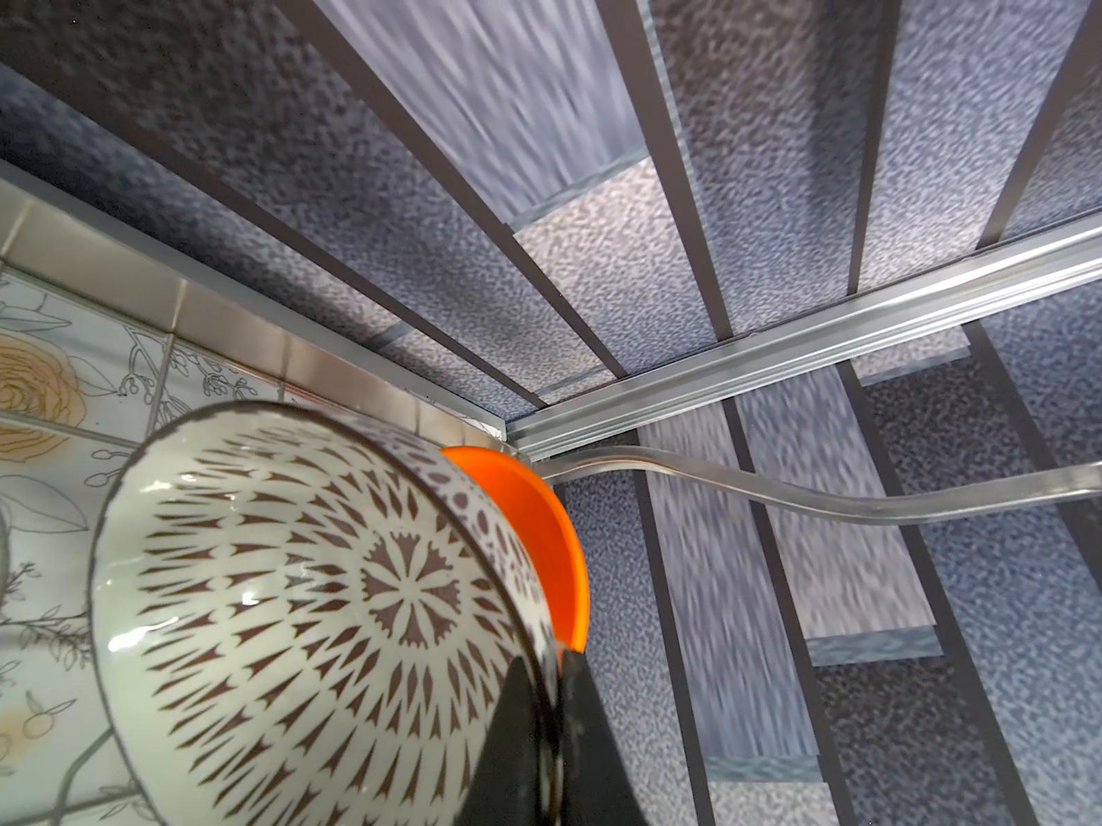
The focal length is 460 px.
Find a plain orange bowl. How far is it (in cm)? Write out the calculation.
Position in the image: (525, 497)
Edges: (483, 448), (589, 620)
Size in the image = √((589 - 483)² + (620 - 448)²) = 202 px
Actual size ≈ 7.2 cm
Depth = focal length × actual size / size in the image = 460 × 7.2 / 202 = 16.4 cm
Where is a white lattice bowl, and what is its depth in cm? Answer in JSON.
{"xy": [282, 672], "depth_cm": 12.7}
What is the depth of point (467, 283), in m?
0.29
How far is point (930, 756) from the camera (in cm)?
29.3
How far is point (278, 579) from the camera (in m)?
0.13
